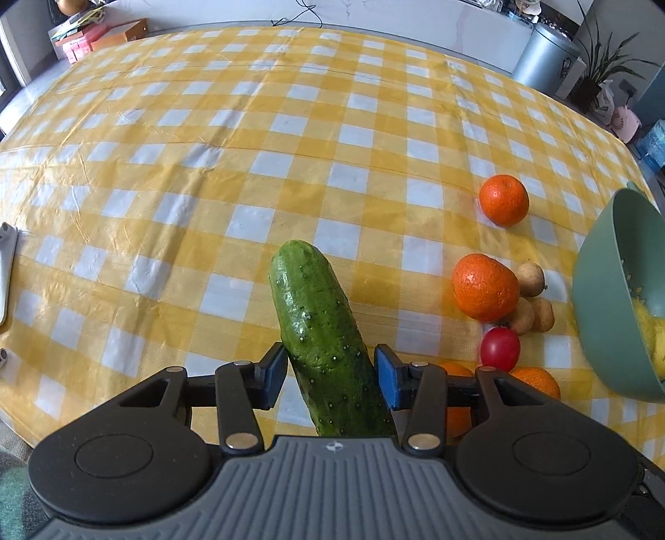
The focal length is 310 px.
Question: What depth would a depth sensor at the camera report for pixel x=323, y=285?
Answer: about 14.9 centimeters

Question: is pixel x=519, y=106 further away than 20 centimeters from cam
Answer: yes

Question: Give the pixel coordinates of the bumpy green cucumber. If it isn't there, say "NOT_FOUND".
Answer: x=316, y=327

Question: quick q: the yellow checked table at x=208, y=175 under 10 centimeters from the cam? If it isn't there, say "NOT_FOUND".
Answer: no

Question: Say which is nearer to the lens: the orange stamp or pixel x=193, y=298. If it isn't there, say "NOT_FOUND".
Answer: NOT_FOUND

